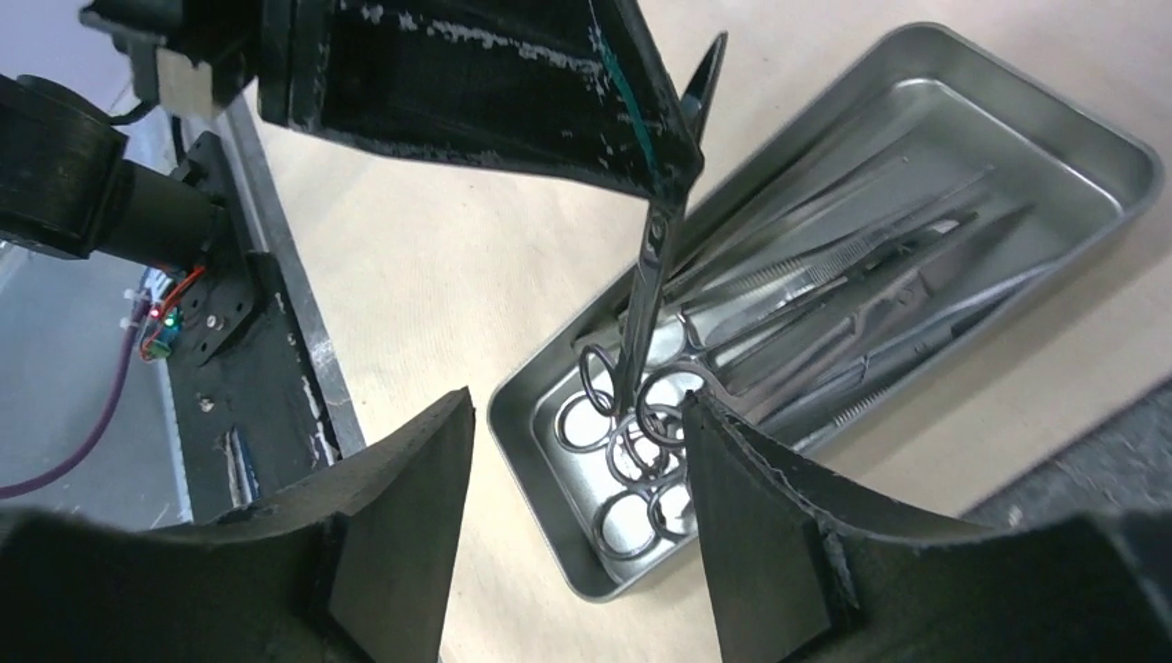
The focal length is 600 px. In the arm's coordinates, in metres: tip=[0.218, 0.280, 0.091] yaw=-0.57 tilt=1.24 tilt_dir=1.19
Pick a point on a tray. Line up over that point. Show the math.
Tray: pixel (929, 90)
Going straight down, the gripper lands at: (684, 438)
Offset right in the image ≈ 0.095 m
Offset up in the image ≈ 0.111 m
Image right, in the arm's axes = (cos(yaw), sin(yaw)) = (cos(-0.57), sin(-0.57)) = (0.842, -0.540)
Image up, in the arm's axes = (-sin(yaw), cos(yaw)) = (0.540, 0.842)
Move = offset right × image right + offset up × image up = 0.095 × (0.842, -0.540) + 0.111 × (0.540, 0.842) = (0.140, 0.042) m
Target = tip + move = (0.218, 0.280) + (0.140, 0.042) = (0.358, 0.322) m
Distance to move = √(0.140² + 0.042²) = 0.146 m
Lined up to begin with (within 0.02 m)? 0.146 ≥ 0.02, so no
